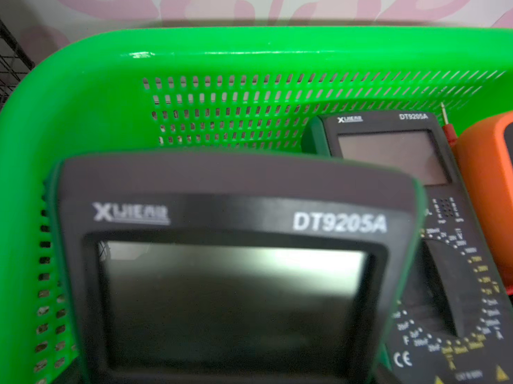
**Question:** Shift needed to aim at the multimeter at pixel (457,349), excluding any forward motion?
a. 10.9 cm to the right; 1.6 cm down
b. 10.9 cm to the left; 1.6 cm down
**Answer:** a

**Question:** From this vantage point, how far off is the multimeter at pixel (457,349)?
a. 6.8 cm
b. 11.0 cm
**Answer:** b

